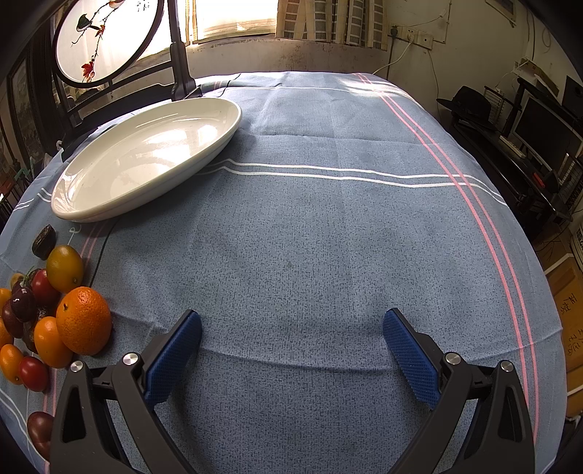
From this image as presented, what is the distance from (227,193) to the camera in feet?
0.554

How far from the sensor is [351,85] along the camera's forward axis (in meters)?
0.376

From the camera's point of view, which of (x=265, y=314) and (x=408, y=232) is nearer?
(x=265, y=314)

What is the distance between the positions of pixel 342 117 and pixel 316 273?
0.239 m

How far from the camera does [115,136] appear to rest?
0.230 m

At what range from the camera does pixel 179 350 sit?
81 mm

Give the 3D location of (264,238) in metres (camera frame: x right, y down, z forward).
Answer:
(-0.018, -0.007, 0.142)

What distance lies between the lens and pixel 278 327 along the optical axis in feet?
0.357

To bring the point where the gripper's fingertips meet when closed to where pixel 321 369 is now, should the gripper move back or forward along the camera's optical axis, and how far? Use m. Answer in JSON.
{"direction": "back", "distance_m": 0.033}

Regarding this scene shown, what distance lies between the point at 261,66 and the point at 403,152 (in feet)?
3.162

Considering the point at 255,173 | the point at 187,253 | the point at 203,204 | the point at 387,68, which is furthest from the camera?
the point at 387,68

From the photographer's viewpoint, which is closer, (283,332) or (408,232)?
(283,332)

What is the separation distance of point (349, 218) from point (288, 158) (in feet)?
0.292

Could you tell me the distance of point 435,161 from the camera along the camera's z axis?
0.614 ft

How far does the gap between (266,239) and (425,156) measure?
0.628ft

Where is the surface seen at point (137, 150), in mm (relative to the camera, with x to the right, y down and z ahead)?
(-204, -128, 222)

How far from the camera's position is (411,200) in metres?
0.162

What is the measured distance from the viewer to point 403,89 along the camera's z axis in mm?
779

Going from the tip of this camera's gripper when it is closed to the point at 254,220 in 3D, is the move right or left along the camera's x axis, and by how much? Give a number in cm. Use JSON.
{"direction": "left", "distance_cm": 2.7}

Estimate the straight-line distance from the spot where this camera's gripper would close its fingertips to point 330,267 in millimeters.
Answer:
33

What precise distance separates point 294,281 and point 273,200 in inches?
2.69

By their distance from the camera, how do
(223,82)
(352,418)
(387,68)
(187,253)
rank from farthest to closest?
(387,68) > (223,82) > (187,253) > (352,418)

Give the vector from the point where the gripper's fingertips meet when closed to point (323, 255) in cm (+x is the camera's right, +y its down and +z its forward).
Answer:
(1.8, -3.3, 0.6)

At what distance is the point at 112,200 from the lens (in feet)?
0.398

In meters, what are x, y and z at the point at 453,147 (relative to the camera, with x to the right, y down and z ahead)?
(0.194, -0.122, 0.199)

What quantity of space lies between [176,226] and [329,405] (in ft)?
0.493

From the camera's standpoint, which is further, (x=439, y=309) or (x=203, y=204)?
(x=203, y=204)
